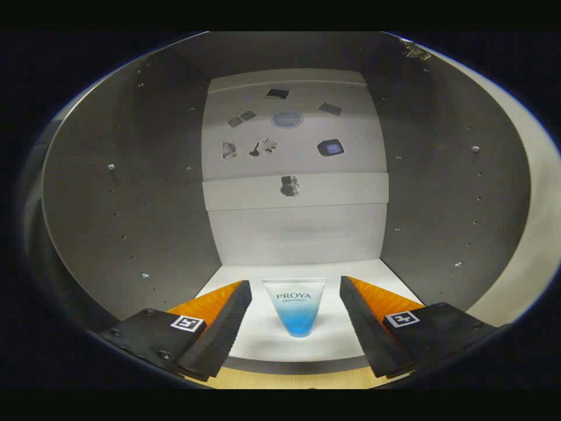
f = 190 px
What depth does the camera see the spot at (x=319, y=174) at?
About 33.7cm.
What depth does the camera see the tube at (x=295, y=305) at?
About 16.1cm.
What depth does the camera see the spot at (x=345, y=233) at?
About 36.1cm.
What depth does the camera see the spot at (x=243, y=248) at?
About 39.0cm.
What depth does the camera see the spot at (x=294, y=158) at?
About 33.7cm.
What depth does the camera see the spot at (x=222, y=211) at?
About 37.3cm.
